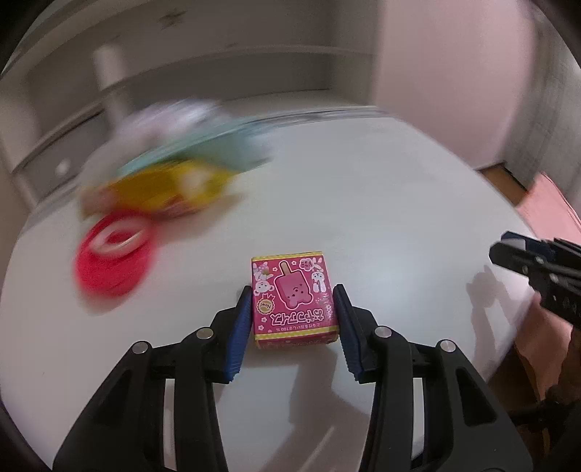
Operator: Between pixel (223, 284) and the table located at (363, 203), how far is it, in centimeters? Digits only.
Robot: 13.8
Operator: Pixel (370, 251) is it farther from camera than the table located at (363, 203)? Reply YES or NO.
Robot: NO
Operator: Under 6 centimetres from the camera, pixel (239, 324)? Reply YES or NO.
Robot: NO
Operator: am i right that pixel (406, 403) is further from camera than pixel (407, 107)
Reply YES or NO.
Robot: NO
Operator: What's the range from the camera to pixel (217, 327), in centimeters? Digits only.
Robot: 8.4
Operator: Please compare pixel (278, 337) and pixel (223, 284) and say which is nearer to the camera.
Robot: pixel (278, 337)
